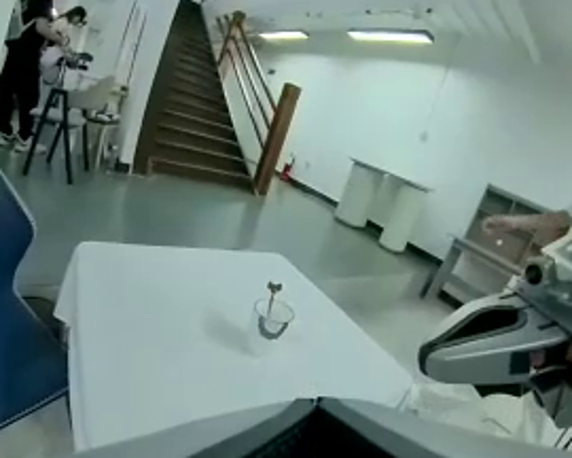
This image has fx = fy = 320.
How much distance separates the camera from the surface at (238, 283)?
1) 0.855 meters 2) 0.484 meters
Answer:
1) 0.855 meters
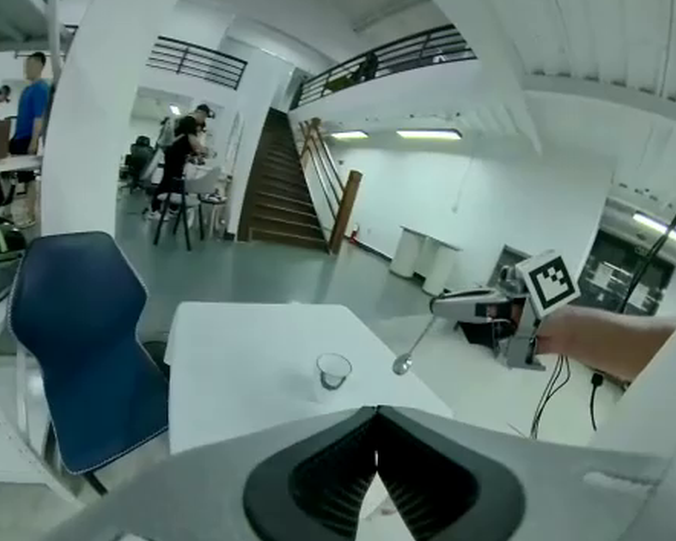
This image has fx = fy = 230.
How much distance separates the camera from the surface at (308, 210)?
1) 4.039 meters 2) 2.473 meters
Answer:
1) 4.039 meters
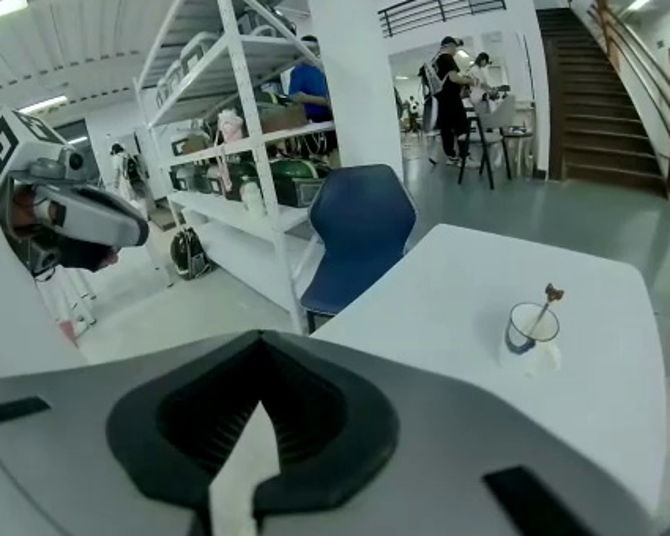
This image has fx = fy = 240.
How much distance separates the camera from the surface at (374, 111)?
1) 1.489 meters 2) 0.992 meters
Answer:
2) 0.992 meters
